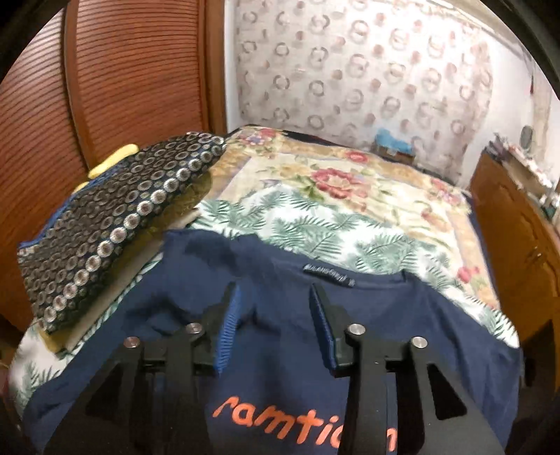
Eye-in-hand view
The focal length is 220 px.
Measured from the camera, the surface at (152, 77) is 0.6 m away.
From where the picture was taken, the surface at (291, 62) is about 1.4 m away.
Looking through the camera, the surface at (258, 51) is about 1.4 m away.
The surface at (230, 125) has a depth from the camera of 2.0 m.
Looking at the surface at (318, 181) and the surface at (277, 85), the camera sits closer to the surface at (318, 181).
